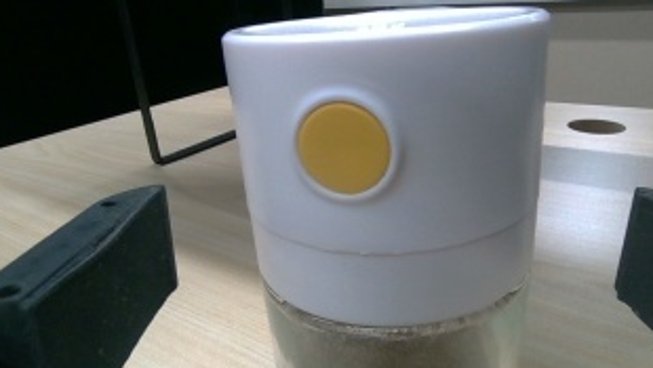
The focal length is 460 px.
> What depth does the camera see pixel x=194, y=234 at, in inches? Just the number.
13.9
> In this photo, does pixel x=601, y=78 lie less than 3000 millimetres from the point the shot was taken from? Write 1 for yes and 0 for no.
1
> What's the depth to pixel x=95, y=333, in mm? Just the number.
72
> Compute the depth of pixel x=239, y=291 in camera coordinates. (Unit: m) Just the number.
0.280
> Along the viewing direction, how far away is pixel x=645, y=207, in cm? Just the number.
8.0
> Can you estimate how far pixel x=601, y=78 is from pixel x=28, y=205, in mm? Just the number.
1695
